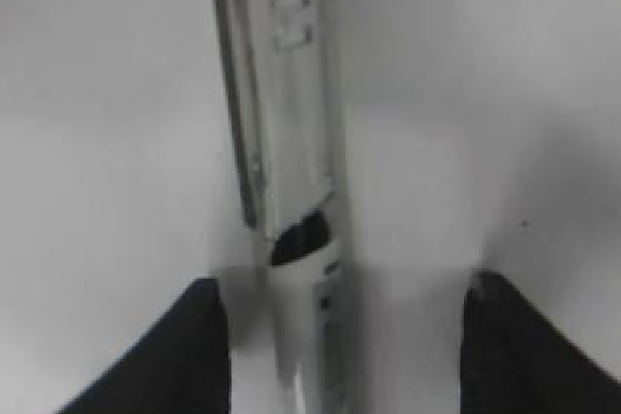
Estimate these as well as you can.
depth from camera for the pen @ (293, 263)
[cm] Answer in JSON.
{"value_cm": 10.9}
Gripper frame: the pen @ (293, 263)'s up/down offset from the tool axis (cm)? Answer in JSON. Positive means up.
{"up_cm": 1.2}
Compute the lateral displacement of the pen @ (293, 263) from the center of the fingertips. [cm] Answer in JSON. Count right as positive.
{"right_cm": -0.7}
